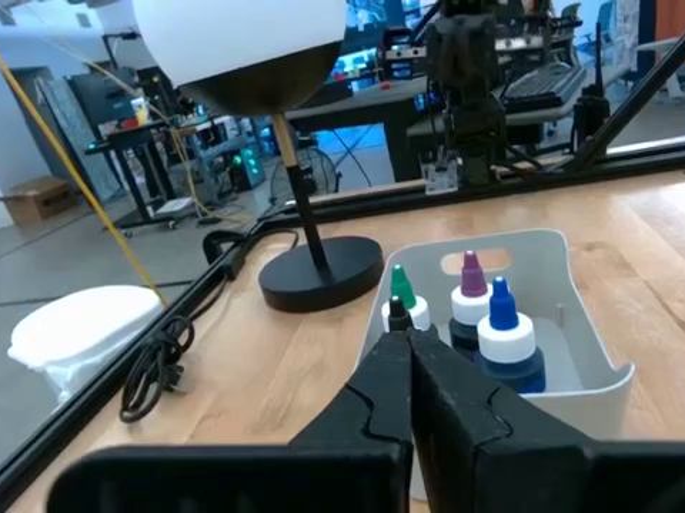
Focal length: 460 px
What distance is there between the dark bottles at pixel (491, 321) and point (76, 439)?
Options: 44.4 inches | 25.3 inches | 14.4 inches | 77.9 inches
14.4 inches
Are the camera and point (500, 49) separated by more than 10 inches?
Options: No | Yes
Yes
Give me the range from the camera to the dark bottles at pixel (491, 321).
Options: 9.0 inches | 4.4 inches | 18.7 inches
9.0 inches
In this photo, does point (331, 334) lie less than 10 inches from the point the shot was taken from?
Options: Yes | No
No
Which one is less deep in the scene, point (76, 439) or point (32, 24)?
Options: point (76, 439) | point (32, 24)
point (76, 439)
